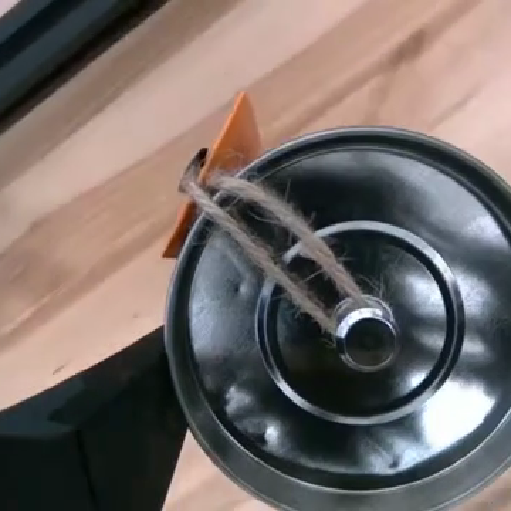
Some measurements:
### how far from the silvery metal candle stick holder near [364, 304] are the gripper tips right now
Around 2.9 centimetres to the silvery metal candle stick holder near [364, 304].

